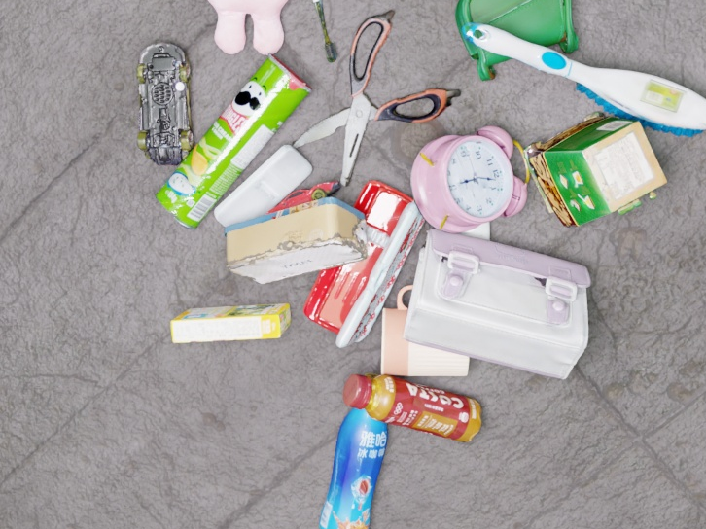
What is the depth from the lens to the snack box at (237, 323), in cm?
114.6
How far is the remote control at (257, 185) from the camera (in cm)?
114.2
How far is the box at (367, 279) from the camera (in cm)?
110.5
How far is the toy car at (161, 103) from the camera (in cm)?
114.9
